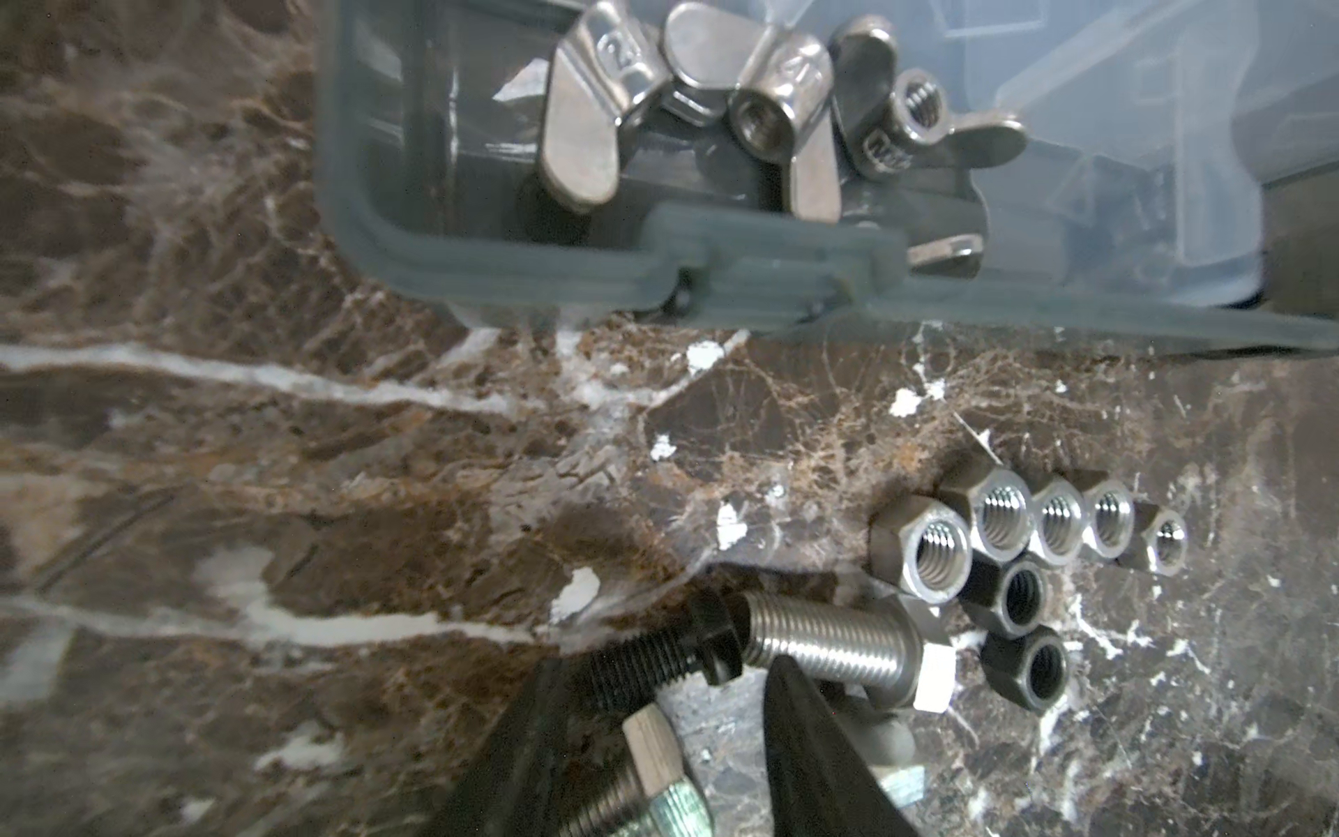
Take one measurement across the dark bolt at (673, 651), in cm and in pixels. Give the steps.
True size: about 3.1 cm
Edges: (589, 683), (734, 629)
Size in pixels = sqrt((734 - 589)^2 + (683 - 629)^2) = 155 px
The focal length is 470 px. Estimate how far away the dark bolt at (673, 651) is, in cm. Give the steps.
Distance from the camera = focal length * true size / size in pixels = 470 * 3.1 / 155 = 9.4 cm
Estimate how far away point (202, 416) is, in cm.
8.1
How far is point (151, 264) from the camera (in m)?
0.079
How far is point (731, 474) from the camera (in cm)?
11.6
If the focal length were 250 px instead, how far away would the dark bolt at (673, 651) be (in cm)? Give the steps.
Distance from the camera = focal length * true size / size in pixels = 250 * 3.1 / 155 = 5.0 cm
